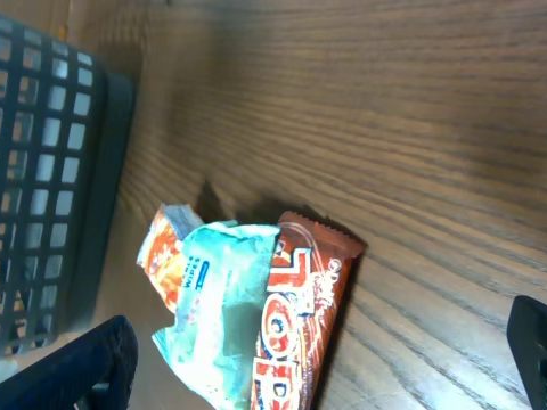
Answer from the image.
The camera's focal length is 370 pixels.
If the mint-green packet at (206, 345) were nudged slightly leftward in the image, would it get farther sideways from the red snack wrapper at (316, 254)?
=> yes
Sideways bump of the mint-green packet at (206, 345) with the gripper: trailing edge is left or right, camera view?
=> right
